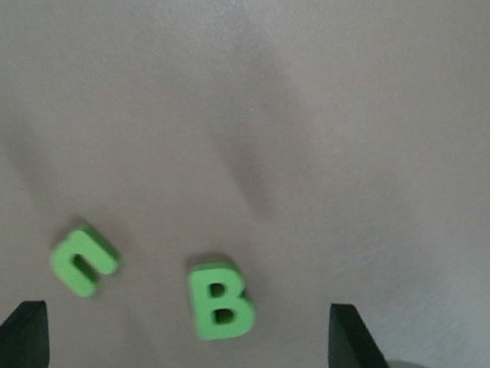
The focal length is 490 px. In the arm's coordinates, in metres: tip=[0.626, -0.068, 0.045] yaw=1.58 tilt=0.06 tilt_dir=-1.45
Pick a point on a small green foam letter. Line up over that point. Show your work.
Small green foam letter: at (224, 314)
Spot straight below the gripper: (199, 286)
Gap right in the picture ≈ 0.010 m
Gap up in the picture ≈ -0.015 m
Picture right, in the arm's axes = (cos(yaw), sin(yaw)) = (cos(1.58), sin(1.58)) = (-0.009, 1.000)
Picture up, in the arm's axes = (-sin(yaw), cos(yaw)) = (-1.000, -0.009)
Move = gap right × picture right + gap up × picture up = 0.010 × (-0.009, 1.000) + (-0.015) × (-1.000, -0.009) = (0.015, 0.010) m
Target = tip + move = (0.626, -0.068) + (0.015, 0.010) = (0.641, -0.058) m
Distance to move = √(0.015² + 0.010²) = 0.018 m
Lined up before moving (within 0.02 m)? 0.018 < 0.02, so yes
